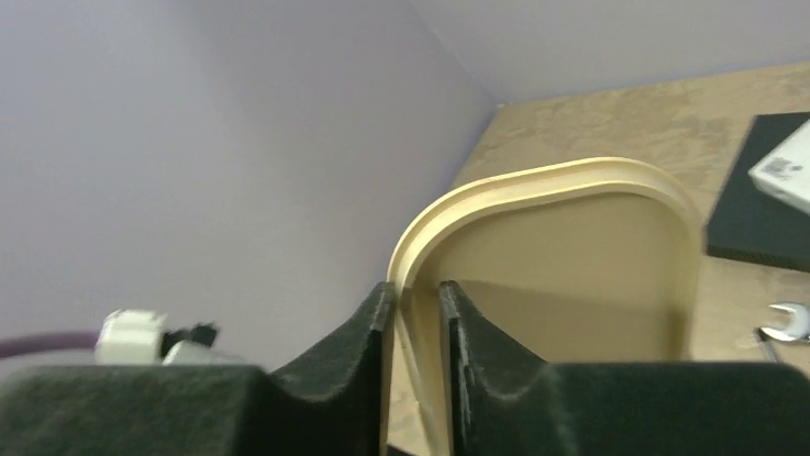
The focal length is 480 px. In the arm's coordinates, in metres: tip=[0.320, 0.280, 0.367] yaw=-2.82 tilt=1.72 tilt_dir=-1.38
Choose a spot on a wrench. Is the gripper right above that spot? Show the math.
Wrench: at (807, 330)
Going straight down, the gripper lands: below the picture
Gap right in the picture ≈ 0.108 m
Gap up in the picture ≈ 0.143 m
Picture right, in the arm's axes = (cos(yaw), sin(yaw)) = (cos(-2.82), sin(-2.82)) = (-0.949, -0.316)
Picture up, in the arm's axes = (-sin(yaw), cos(yaw)) = (0.316, -0.949)
Move = gap right × picture right + gap up × picture up = 0.108 × (-0.949, -0.316) + 0.143 × (0.316, -0.949) = (-0.057, -0.170) m
Target = tip + move = (0.320, 0.280) + (-0.057, -0.170) = (0.263, 0.110) m
Distance to move = √((-0.057)² + (-0.170)²) = 0.179 m
Lined up (within 0.02 m)? 0.179 ≥ 0.02, so no
